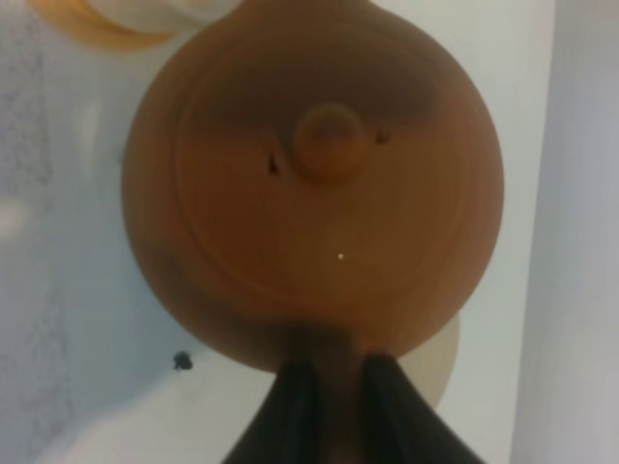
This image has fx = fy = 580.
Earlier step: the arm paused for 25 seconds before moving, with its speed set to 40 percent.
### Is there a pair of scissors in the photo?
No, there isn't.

### depth from camera for the point at (608, 83)
Report lengths in centimetres. Answer in JSON.
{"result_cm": 41.6}

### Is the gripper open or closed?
Mostly closed, with a narrow gap.

### How far do you reckon the point at (102, 342) is from the spot at pixel (106, 25) in centimetres? Answer in JSON.
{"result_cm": 9.6}

### Does the spot at pixel (106, 25) appear deeper in the image than the point at (512, 200)? Answer in JSON.
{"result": false}

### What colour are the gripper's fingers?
The gripper's fingers are black.

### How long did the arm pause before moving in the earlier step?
The arm paused for 25 seconds.

